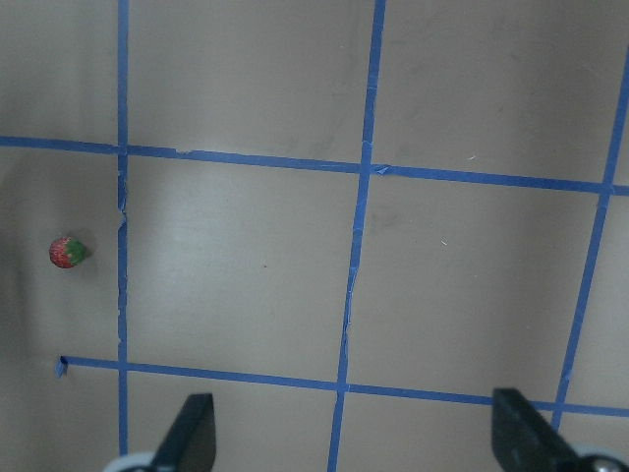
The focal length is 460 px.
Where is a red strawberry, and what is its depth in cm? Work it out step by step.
Position in the image: (66, 251)
Edges: (67, 237), (67, 267)
Apparent span = 267 - 237 = 30 px
True span ≈ 3.1 cm
Distance = focal length × true span / apparent span = 460 × 3.1 / 30 = 47.5 cm
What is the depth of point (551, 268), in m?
0.47
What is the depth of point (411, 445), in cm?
51.4
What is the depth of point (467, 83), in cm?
43.3
